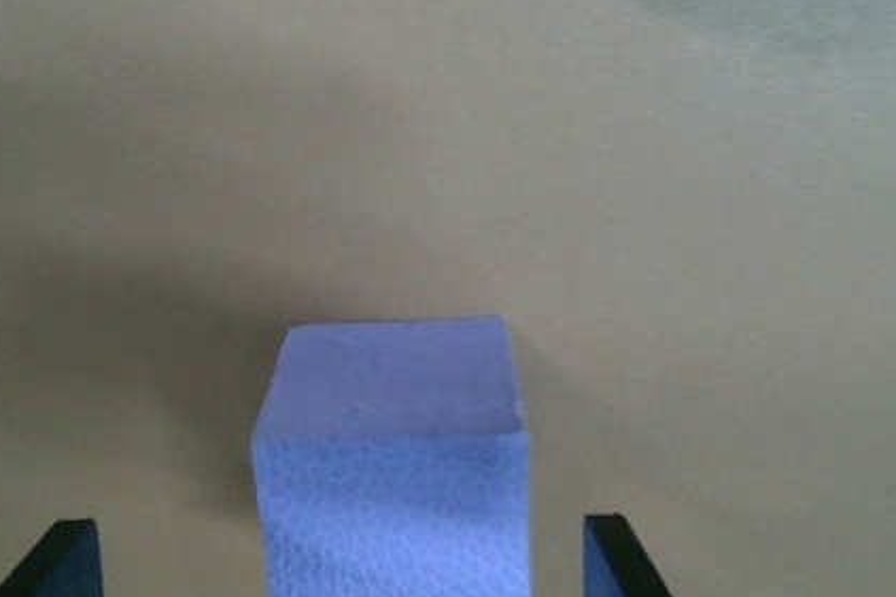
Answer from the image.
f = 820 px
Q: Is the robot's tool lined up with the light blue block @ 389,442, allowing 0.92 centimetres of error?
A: no
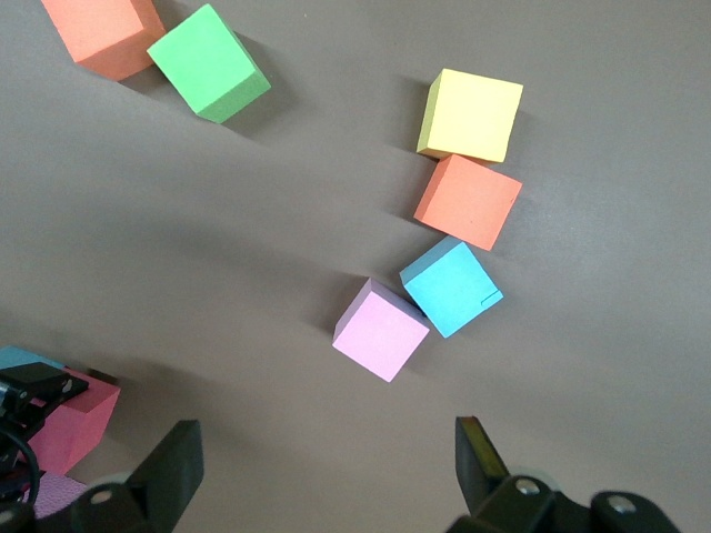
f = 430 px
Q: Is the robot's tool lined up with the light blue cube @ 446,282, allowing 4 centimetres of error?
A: no
